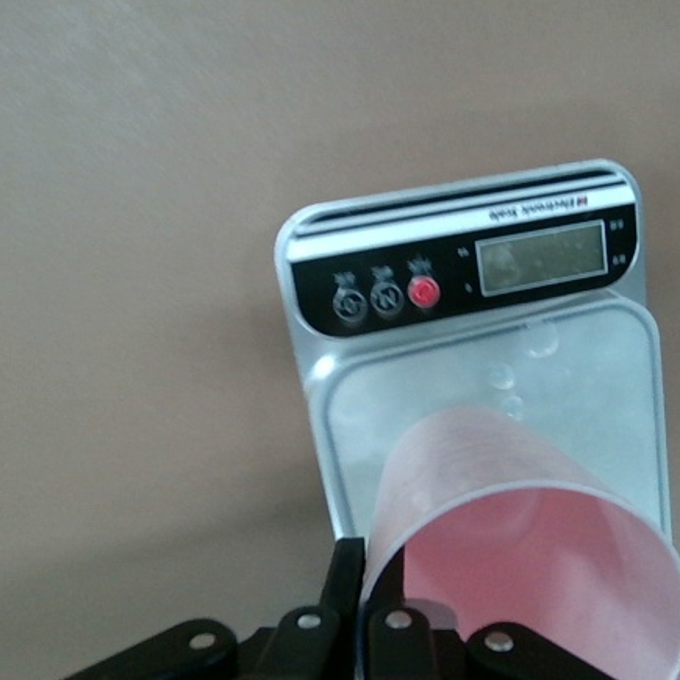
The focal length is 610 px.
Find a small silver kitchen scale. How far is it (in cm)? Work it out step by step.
Position in the image: (490, 293)
Opposite edges: (304, 389), (658, 343)
Size in pixels = sqrt((658 - 304)^2 + (389 - 343)^2) = 357 px
Real size ≈ 14.0 cm
Depth = focal length * real size / size in pixels = 610 * 14.0 / 357 = 23.9 cm
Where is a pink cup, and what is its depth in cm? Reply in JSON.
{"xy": [511, 535], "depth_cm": 21.3}
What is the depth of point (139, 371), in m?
0.238
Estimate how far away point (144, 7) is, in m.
0.205
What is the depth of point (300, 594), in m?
0.280
